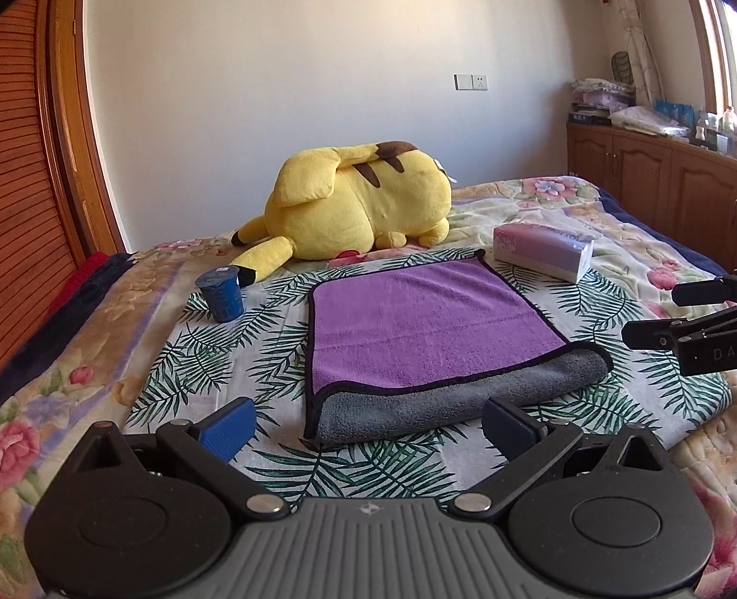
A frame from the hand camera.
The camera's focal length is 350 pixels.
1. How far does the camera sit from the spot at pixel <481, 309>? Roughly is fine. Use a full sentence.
Looking through the camera, the spot at pixel <481, 309> is about 42 cm away.
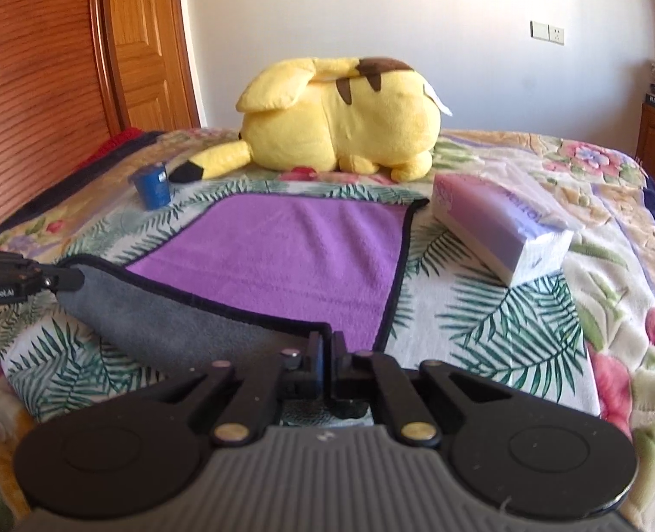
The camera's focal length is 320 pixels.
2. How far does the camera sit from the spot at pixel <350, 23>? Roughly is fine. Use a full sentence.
Looking through the camera, the spot at pixel <350, 23> is about 116 cm away.
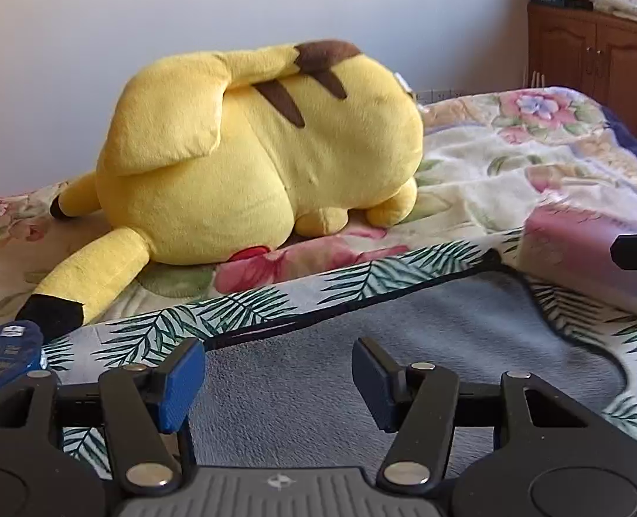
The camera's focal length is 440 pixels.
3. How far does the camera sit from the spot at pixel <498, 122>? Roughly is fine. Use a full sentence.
Looking through the camera, the spot at pixel <498, 122> is about 74 cm away.
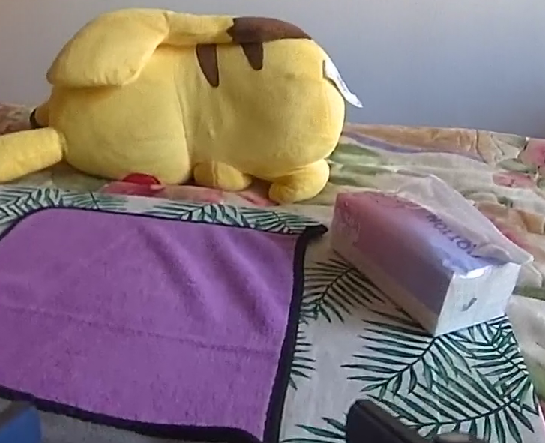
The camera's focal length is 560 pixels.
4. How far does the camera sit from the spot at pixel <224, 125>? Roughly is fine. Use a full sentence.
Looking through the camera, the spot at pixel <224, 125> is about 65 cm away.
